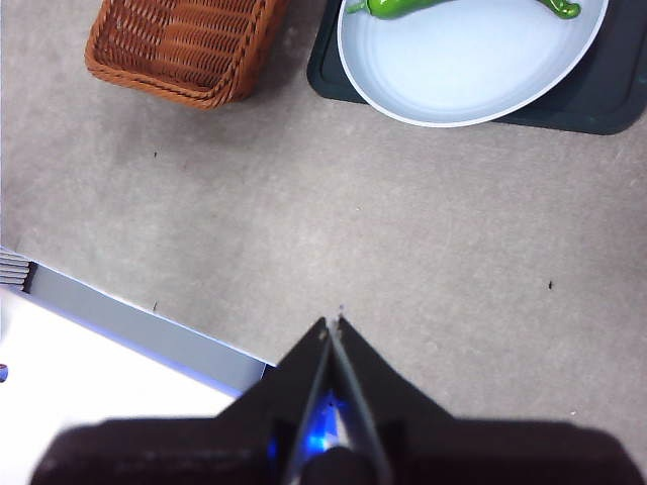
From the lens, point 610,74 is about 0.328 metres away.
From the lens, point 348,390 is about 0.097 metres away.
From the lens, point 432,360 is about 0.343 metres away.
From the lens, point 606,310 is about 0.307 metres away.
From the lens, point 545,156 is about 0.339 metres away.
From the lens, point 65,54 is about 0.566 metres away.
Point 533,264 sits 0.329 metres from the camera.
